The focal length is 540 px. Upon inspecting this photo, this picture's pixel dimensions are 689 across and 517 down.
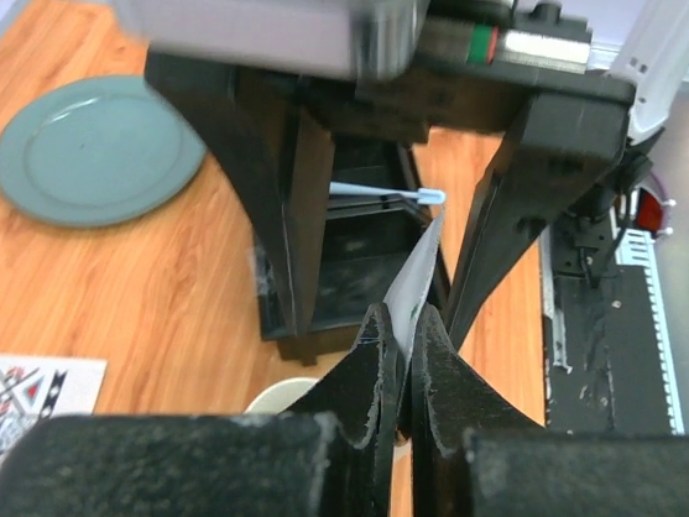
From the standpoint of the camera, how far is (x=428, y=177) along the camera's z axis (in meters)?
0.623

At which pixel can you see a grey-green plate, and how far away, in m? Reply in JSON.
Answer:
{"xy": [92, 149], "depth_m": 0.634}

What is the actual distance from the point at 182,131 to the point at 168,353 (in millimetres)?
268

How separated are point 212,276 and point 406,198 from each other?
0.691ft

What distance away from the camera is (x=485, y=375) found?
0.500m

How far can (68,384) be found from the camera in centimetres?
50.2

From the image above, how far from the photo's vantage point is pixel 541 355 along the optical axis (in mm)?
508

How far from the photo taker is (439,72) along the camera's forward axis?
0.371 feet

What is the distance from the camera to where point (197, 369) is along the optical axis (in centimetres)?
50.9

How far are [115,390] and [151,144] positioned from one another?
0.927ft

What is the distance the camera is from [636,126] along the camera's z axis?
1.443ft

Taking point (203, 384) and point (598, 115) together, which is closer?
point (598, 115)

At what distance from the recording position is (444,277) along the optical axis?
51.3 cm

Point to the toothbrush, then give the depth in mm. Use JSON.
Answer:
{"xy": [428, 197], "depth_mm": 540}

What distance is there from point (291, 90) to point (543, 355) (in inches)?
17.15

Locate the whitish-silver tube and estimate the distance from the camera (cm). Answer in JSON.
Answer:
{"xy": [422, 276], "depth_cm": 12.5}

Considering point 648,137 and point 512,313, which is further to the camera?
point 512,313

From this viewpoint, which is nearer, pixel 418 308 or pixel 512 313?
pixel 418 308

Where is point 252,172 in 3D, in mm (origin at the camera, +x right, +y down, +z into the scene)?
(-25, -24, 154)

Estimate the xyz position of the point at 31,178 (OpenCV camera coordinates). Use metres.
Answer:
(-0.330, -0.085, 0.608)
